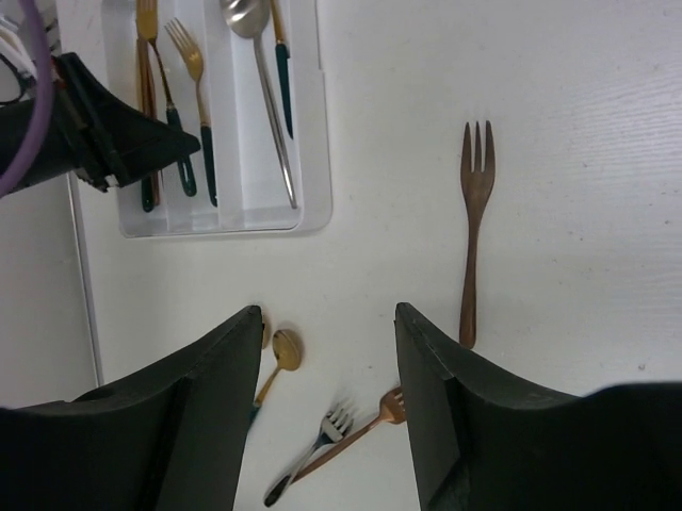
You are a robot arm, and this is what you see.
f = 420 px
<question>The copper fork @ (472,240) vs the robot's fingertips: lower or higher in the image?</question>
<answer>higher</answer>
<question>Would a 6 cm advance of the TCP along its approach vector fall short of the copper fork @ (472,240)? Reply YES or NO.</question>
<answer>YES</answer>
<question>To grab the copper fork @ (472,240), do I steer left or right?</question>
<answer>right</answer>
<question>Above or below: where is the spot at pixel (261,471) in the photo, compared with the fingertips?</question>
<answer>below</answer>
